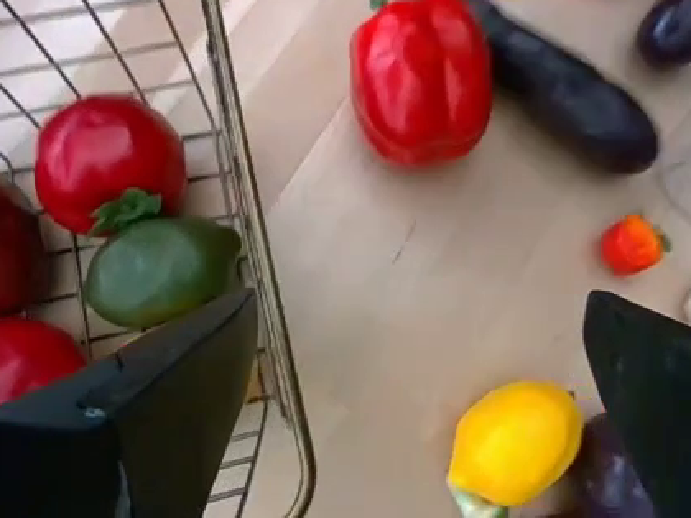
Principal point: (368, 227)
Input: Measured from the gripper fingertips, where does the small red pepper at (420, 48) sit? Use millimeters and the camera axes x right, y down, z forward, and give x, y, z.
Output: (14, -102, 136)
